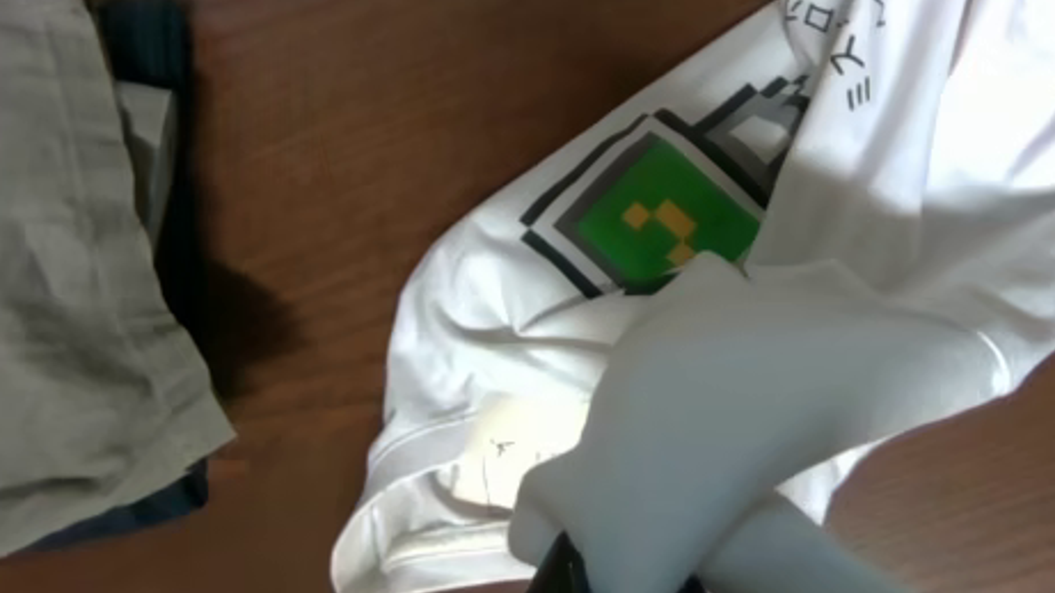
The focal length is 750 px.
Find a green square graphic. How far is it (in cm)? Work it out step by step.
Pixel: (664, 216)
Opposite edges: (623, 276), (711, 179)
Size in pixels = √((711 - 623)² + (276 - 179)²) = 131 px
Actual size ≈ 5.3 cm
Depth = focal length × actual size / size in pixels = 750 × 5.3 / 131 = 30.3 cm
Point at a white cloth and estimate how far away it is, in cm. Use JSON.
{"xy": [955, 85], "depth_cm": 28.7}
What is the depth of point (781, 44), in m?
0.315
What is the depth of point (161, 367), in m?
0.286
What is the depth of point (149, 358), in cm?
28.8
